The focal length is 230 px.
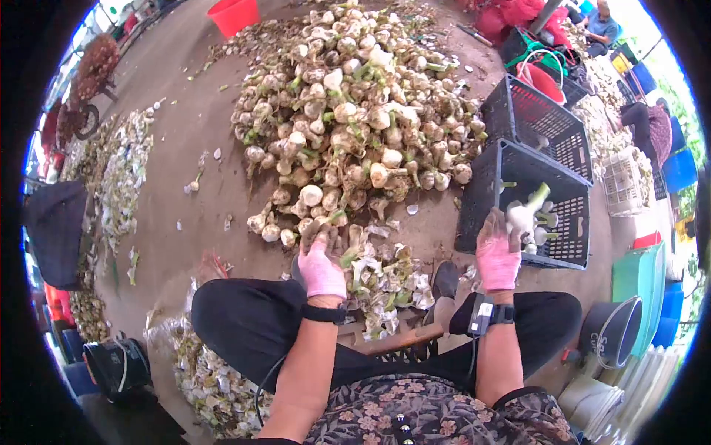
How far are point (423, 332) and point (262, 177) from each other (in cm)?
67.5

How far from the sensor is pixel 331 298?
0.32 metres

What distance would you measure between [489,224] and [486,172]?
0.26 meters

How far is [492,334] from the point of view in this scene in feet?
1.01

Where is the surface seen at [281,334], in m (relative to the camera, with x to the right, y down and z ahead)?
(-0.136, 0.179, 0.302)

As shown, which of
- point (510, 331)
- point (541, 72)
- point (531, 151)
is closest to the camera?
point (510, 331)

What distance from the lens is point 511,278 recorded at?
1.114 ft

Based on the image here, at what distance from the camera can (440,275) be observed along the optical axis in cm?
63.4

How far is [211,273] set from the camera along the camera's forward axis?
2.051 ft

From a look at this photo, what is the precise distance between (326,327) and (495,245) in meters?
0.34

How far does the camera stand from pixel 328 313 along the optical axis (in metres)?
0.31

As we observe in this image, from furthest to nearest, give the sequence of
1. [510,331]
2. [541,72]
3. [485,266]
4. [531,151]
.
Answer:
[541,72]
[531,151]
[485,266]
[510,331]

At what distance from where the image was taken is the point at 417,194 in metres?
0.68

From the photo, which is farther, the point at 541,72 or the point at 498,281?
the point at 541,72

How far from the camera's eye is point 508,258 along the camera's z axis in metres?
0.35

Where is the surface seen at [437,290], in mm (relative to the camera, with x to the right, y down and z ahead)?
(198, 205, 615)

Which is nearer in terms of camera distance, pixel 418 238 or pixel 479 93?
pixel 418 238

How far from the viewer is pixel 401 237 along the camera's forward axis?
0.69 meters

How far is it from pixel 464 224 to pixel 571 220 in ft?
1.44

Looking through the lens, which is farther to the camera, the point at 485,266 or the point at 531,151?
the point at 531,151

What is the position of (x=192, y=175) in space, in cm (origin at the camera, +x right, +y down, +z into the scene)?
(-70.3, -17.3, 69.7)

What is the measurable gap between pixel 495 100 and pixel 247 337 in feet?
3.15

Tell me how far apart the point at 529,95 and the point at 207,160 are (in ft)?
4.11
